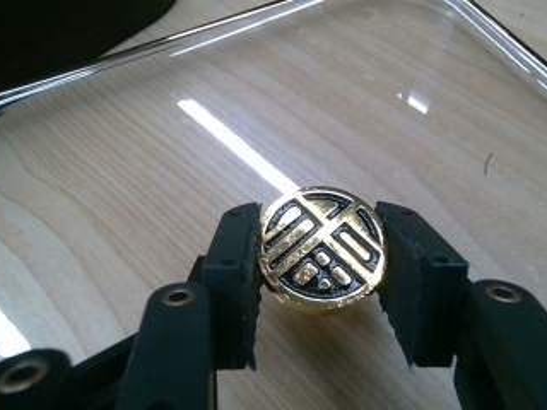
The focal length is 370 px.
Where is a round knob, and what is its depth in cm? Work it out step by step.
Location: (325, 250)
Opposite edges: (262, 247), (387, 247)
Span in pixels = 387 − 262 = 125 px
Actual span ≈ 2.8 cm
Depth = focal length × actual span ÷ span in pixels = 370 × 2.8 ÷ 125 = 8.3 cm
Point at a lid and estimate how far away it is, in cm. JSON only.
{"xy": [453, 103], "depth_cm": 15.6}
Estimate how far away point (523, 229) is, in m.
0.13
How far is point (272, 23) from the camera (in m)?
0.19
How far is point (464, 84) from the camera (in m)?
0.16
